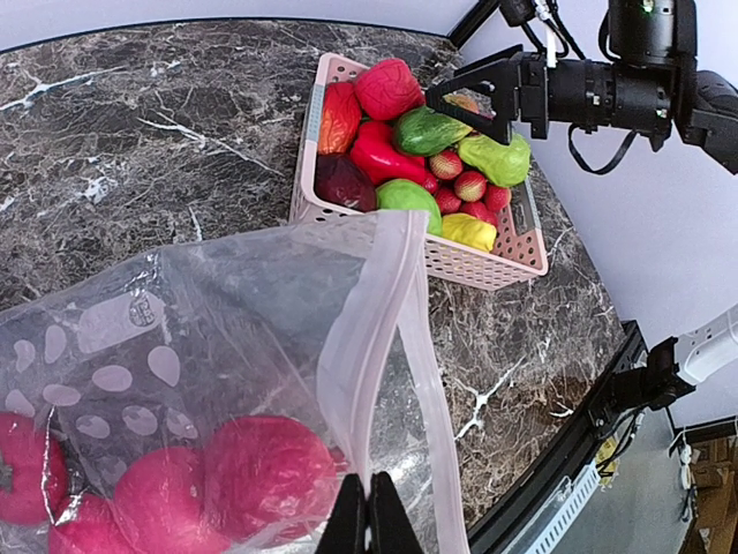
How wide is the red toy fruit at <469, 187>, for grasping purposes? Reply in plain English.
37 mm, roughly.
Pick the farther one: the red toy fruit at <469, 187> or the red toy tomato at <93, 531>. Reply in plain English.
I'd go with the red toy fruit.
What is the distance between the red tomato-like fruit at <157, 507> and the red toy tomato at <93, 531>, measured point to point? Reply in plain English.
I'd say 50 mm.
